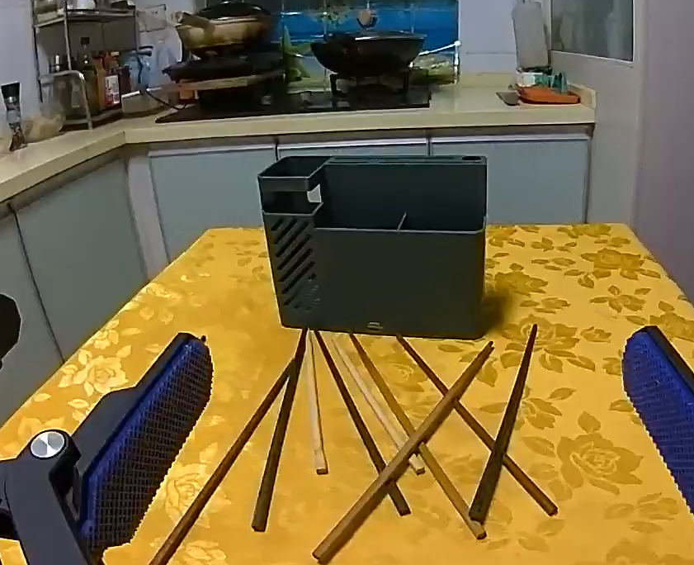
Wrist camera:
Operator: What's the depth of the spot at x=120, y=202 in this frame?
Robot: 49.3 inches
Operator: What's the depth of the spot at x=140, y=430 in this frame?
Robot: 3.5 inches
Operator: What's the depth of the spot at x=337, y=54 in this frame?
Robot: 47.6 inches
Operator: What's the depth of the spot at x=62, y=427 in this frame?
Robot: 15.5 inches
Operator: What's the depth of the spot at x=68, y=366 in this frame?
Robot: 18.9 inches
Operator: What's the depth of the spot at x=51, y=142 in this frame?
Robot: 46.1 inches
